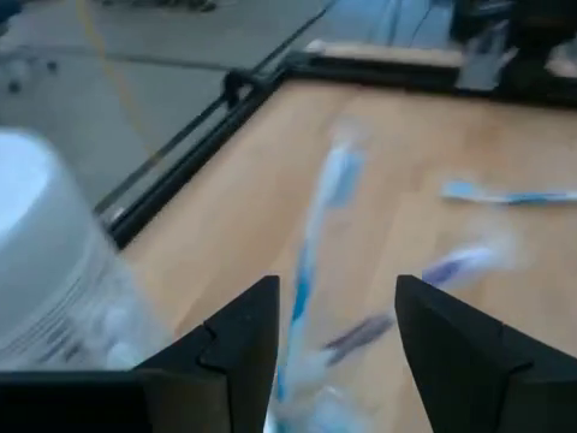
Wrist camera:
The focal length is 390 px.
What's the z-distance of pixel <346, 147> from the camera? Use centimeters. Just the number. 50.6
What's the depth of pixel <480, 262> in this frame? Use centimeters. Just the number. 35.1
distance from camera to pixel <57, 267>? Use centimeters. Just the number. 13.7
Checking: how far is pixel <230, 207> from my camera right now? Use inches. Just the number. 17.4
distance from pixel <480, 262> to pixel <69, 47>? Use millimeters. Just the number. 4068
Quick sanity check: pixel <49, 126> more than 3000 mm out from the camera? No.
